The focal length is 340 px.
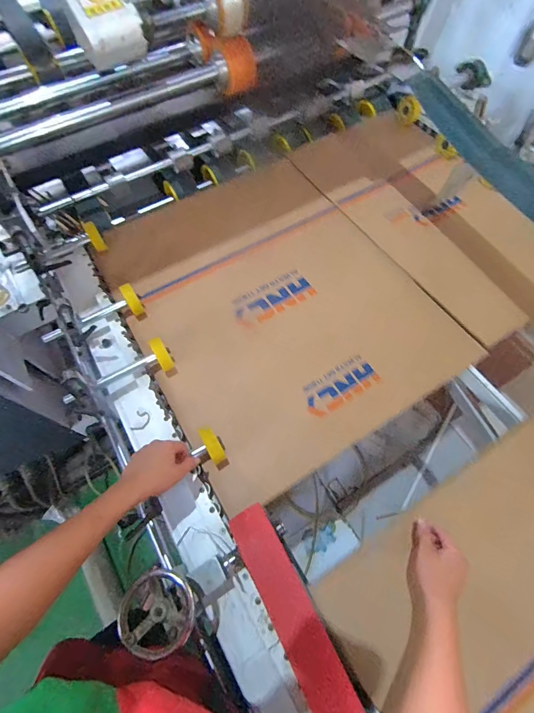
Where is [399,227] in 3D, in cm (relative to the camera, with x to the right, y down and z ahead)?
(38.3, -37.1, 98.8)

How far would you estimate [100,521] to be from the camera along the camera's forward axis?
0.451 metres

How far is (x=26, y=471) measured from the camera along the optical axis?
4.460 feet

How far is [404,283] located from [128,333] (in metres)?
0.725

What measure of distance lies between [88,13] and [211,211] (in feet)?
1.695

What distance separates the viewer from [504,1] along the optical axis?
1.335 m

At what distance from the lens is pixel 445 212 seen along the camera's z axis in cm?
101.9

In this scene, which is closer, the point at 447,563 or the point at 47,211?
the point at 447,563

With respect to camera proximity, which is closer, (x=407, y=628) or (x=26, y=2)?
(x=407, y=628)

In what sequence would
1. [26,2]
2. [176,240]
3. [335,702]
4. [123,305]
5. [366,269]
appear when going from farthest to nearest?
[26,2] → [176,240] → [366,269] → [123,305] → [335,702]

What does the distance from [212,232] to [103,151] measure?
44.7 cm

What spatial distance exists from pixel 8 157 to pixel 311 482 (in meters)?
1.492

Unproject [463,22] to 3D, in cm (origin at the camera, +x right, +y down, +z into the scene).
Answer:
(85.2, -144.4, 148.3)

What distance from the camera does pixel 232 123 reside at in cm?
127.6

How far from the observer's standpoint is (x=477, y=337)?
31.80 inches

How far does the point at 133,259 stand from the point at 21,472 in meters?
0.990

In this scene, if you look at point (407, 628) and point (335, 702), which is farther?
point (407, 628)

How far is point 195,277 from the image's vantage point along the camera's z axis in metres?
0.956

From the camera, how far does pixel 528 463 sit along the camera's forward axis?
69.3 cm

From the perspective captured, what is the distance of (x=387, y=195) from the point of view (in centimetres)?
105.9

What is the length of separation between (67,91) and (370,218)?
0.969 meters

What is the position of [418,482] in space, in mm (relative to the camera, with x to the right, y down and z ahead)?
(645, 536, 1463)

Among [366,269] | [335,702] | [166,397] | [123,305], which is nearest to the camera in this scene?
[335,702]
